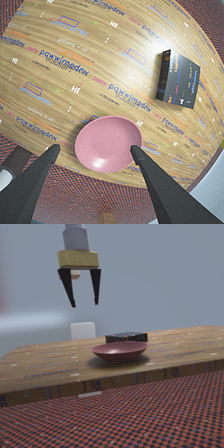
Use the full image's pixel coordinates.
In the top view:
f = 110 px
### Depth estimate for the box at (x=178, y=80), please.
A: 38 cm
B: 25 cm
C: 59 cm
B

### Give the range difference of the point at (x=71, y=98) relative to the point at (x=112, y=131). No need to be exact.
-4 cm

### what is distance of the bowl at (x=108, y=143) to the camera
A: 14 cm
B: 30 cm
B

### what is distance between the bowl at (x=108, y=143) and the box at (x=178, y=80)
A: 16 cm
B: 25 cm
B

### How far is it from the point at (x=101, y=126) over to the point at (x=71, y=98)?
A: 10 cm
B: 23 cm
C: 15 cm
A

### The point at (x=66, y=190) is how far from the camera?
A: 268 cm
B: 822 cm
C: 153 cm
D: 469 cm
C

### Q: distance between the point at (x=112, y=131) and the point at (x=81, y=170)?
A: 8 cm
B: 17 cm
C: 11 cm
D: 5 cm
B

